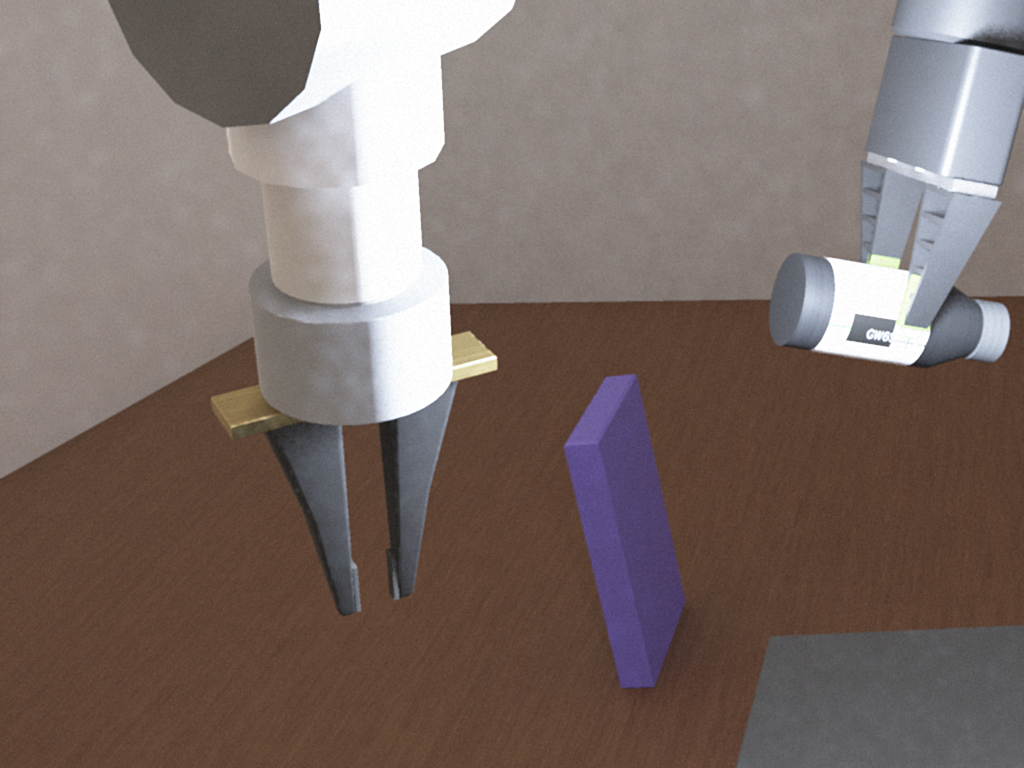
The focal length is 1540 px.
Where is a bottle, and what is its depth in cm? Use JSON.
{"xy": [870, 313], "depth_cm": 72.6}
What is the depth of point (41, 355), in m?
3.912
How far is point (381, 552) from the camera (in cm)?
290.5
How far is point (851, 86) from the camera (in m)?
3.406
